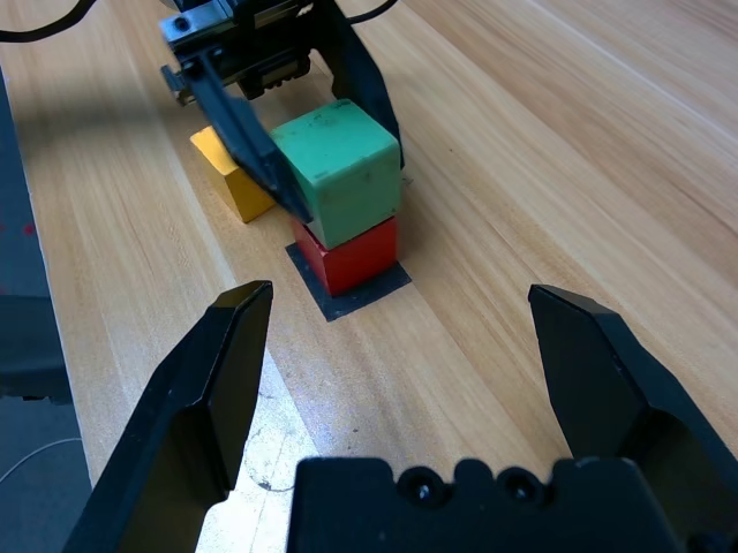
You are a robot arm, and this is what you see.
how much further back is the spot at pixel x=142, y=19 compared to the red block near x=351, y=251
I need it in mm. Tell me briefly.
=> Roughly 177 mm farther from the camera.
Which has the lower depth value, the green block near x=341, y=171 or the spot at pixel x=492, y=294? Tell me briefly.
=> Pretty sure it's the green block near x=341, y=171.
How far are the green block near x=341, y=171 and the red block near x=351, y=251 from each other, in mm? Tell me briefly.
=> Looks like 49 mm.
How far back from the lens is the spot at pixel x=424, y=256, in mm? Tell me briefly.
=> Maybe 248 mm.
depth from camera for the spot at pixel x=465, y=288
I need it in mm. Tell me briefly.
=> It's roughly 235 mm from the lens.
Given 80 mm, is the spot at pixel x=316, y=221 nearer the camera than that? True or false?
=> false
depth from camera for the spot at pixel x=217, y=312
I need it in mm. Tell me briefly.
=> 101 mm.
